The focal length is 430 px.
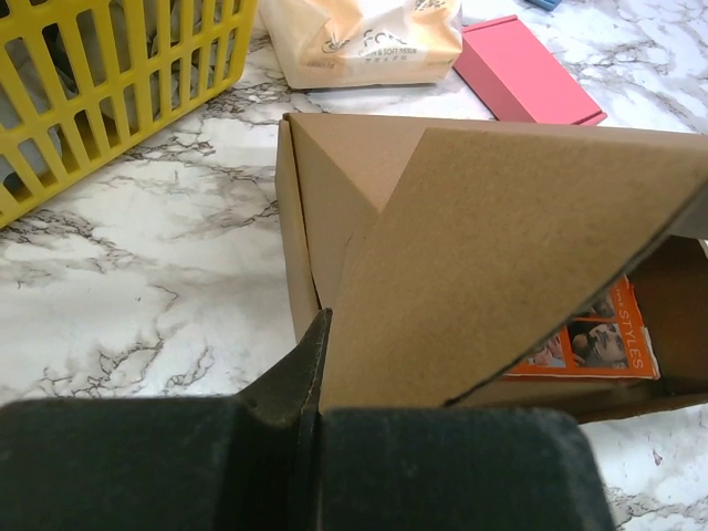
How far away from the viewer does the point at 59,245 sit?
0.238 metres

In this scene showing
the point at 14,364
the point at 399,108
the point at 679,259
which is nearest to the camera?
the point at 14,364

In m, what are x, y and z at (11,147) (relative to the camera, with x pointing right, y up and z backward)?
(-0.152, 0.054, -0.189)

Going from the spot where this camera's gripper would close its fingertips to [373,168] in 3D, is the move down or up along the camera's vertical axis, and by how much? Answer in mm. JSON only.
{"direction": "up", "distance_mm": 57}

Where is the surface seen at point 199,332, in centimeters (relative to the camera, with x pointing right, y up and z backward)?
(-8.7, -3.4, -23.9)

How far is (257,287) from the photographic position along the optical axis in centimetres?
25.7

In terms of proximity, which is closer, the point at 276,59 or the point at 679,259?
the point at 679,259

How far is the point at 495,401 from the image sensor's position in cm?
25.9

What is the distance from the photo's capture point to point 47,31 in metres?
0.179

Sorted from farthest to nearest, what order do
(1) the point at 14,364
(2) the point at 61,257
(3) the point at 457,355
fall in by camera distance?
(2) the point at 61,257
(1) the point at 14,364
(3) the point at 457,355

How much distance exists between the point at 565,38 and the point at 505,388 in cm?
39.6

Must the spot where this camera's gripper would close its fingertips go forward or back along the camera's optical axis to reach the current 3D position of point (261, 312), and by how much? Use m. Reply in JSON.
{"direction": "forward", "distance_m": 0.103}

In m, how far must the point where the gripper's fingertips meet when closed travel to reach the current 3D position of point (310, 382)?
0.062

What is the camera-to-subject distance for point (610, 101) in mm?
430

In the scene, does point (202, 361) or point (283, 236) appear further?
point (283, 236)

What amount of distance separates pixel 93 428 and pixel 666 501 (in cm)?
34.6

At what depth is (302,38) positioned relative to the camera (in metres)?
0.287

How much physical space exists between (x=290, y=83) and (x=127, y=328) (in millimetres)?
201

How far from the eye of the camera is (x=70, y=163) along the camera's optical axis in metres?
0.228

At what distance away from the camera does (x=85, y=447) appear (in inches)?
1.24

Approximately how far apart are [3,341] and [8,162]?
88 millimetres

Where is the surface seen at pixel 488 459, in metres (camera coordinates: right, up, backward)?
(0.009, -0.014, -0.031)

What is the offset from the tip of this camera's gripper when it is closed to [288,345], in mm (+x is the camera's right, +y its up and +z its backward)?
(-33, -24, -99)

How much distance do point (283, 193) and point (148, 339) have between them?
0.107 meters

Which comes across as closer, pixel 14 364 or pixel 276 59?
pixel 14 364

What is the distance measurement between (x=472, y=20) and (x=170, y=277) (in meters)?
0.380

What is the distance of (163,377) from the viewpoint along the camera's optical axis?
22.4cm
